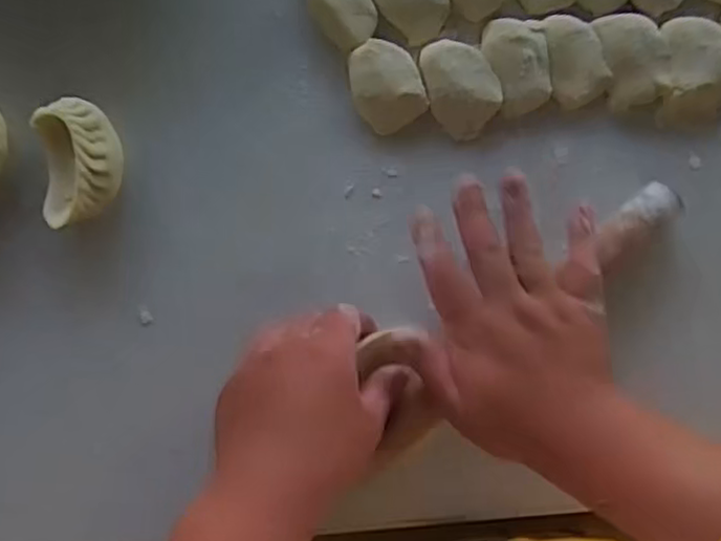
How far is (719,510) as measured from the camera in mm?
338

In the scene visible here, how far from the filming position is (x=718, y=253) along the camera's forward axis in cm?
43.6

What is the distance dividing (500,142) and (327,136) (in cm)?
10.4

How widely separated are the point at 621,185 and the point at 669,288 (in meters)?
0.068

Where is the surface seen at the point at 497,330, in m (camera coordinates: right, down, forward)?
(0.071, 0.031, 0.379)

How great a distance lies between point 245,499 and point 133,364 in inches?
5.47

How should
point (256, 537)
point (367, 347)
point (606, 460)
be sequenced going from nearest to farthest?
point (256, 537)
point (606, 460)
point (367, 347)

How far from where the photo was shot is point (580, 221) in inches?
15.93

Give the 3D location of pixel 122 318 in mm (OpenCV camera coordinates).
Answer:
(-140, 28, 434)

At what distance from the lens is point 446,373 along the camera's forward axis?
38.7 centimetres

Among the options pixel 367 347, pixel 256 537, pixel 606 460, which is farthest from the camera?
pixel 367 347

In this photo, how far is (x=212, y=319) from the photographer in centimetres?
43.3

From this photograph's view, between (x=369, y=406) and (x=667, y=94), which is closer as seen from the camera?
(x=369, y=406)

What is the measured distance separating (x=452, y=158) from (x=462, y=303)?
0.099 m

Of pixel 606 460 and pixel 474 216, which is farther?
pixel 474 216

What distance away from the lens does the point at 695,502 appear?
1.127 ft

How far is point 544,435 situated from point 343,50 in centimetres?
24.6

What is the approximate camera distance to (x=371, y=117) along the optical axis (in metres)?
0.428

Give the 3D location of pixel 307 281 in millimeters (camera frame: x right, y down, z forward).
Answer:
(-32, 7, 437)

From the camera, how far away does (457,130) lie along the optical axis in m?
0.435

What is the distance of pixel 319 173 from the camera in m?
0.437

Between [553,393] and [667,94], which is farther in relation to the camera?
[667,94]

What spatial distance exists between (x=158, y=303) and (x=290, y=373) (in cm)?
12.2
